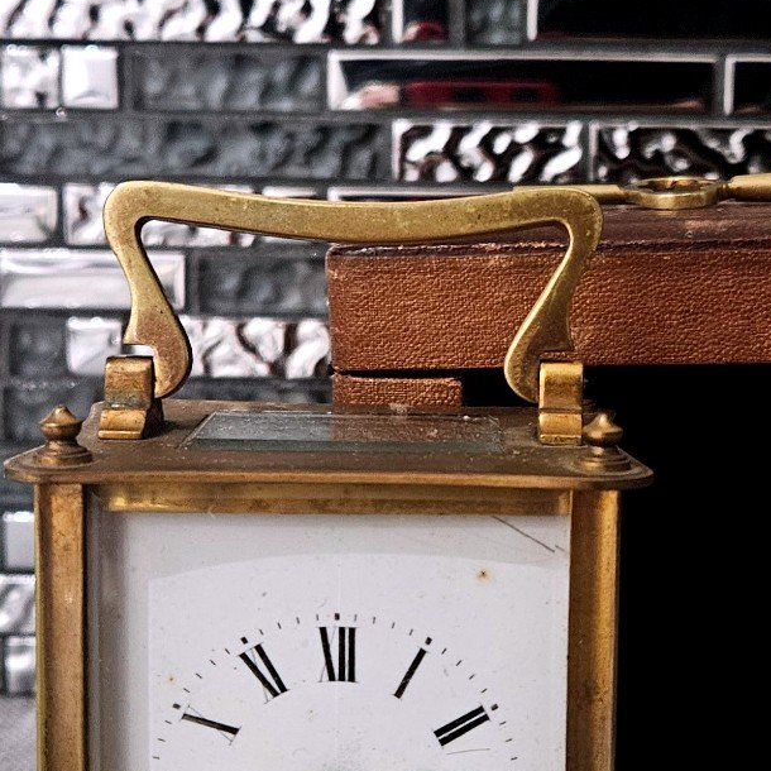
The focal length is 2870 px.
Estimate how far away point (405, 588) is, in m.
0.403
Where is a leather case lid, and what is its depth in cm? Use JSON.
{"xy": [676, 288], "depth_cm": 45.6}
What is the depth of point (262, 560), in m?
0.402
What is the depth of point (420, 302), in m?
0.462
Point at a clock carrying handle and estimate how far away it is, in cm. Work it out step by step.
Position in the image: (345, 221)
Edge pixels: (130, 286), (576, 281)
Size in the image = √((576 − 130)² + (286 − 281)²) = 446 px
True size ≈ 6.3 cm
Depth = focal length × true size ÷ size in the image = 2870 × 6.3 ÷ 446 = 40.5 cm
